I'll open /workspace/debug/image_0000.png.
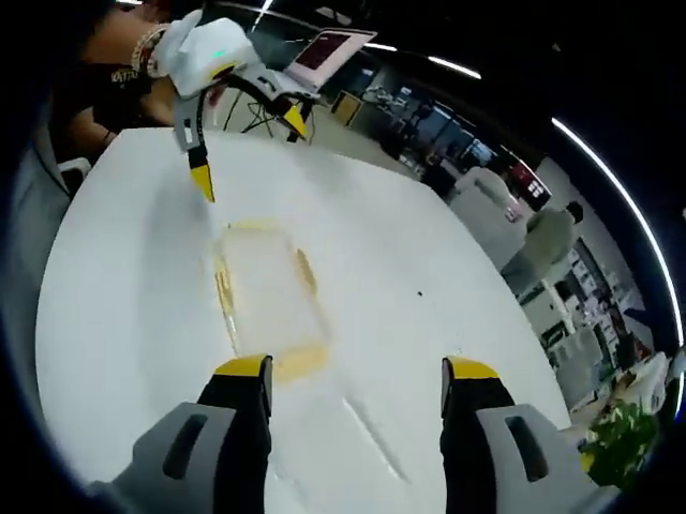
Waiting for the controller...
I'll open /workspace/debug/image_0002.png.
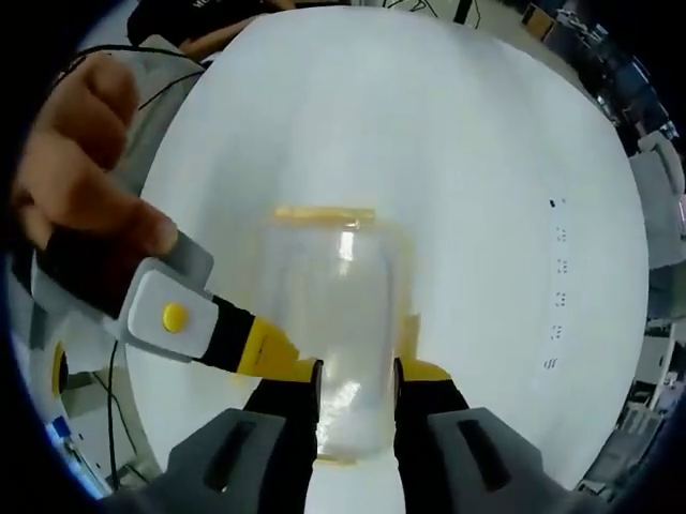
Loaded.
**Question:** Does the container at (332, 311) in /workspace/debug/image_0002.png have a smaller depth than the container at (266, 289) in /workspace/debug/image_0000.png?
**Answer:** yes

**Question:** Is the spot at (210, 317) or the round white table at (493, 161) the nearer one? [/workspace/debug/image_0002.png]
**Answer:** the spot at (210, 317)

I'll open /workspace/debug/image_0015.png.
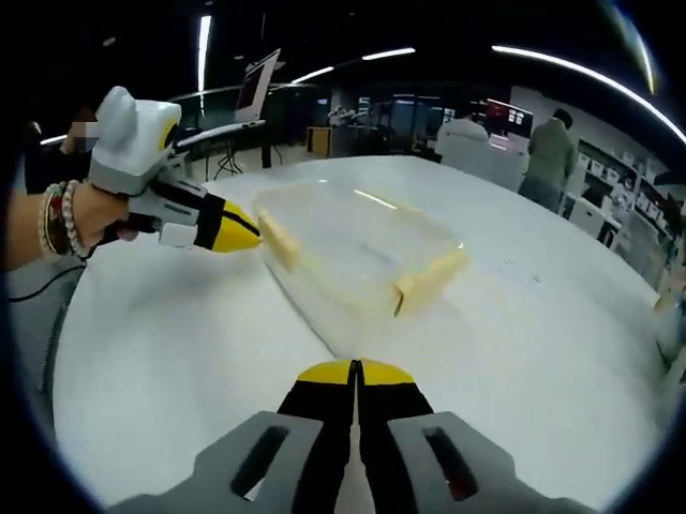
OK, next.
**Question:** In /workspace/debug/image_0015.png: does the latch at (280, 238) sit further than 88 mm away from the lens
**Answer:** yes

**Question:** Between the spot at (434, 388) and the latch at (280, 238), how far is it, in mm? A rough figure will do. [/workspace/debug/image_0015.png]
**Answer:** ~144 mm

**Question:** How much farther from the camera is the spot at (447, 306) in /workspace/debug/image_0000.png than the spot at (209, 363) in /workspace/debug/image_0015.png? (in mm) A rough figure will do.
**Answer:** 287 mm

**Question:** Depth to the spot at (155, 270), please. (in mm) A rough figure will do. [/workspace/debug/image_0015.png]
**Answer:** ~208 mm

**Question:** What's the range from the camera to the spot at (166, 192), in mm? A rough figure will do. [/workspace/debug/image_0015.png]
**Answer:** ~155 mm

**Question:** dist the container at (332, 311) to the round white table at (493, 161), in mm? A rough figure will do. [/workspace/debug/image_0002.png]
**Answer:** ~251 mm

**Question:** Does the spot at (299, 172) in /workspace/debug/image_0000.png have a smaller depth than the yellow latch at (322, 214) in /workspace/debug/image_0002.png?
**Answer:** no

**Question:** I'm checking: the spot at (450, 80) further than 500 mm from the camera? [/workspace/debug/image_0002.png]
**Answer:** no

